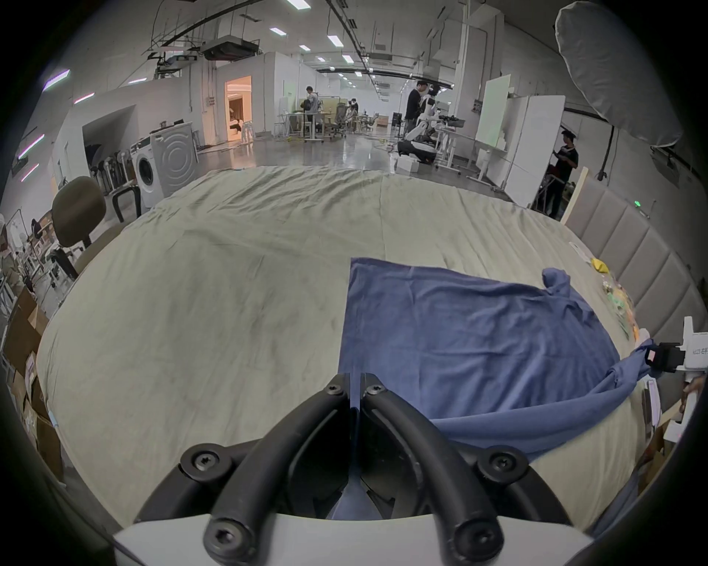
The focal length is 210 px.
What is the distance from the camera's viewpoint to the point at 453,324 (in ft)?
0.893

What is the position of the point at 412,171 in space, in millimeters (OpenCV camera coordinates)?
(817, -1599, 2635)

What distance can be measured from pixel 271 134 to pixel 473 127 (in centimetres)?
564.7

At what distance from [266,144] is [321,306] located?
5.690 m

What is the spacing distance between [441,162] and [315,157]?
2358 millimetres

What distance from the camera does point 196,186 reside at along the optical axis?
2.139ft

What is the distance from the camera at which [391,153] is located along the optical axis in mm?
3617

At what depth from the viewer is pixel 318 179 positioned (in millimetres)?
664

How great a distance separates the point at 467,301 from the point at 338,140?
5618mm

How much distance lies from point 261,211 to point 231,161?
13.451ft

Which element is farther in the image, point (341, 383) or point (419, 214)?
point (419, 214)

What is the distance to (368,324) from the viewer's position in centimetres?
26.5

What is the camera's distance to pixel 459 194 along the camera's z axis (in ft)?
2.336

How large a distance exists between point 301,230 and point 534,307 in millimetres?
490

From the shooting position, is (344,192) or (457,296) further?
(344,192)

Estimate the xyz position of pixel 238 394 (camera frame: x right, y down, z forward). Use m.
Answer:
(-0.125, 0.120, 0.185)

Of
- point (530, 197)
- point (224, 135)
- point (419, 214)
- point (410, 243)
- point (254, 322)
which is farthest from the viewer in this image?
point (224, 135)

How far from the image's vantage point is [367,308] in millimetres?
281

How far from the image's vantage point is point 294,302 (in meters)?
0.281

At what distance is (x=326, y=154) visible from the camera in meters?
3.314

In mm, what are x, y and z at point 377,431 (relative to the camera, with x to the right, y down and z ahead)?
(9, 60, 72)

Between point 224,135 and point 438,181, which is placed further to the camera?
point 224,135

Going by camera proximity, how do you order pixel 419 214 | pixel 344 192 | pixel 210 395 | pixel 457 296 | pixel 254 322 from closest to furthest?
pixel 210 395 < pixel 254 322 < pixel 457 296 < pixel 419 214 < pixel 344 192
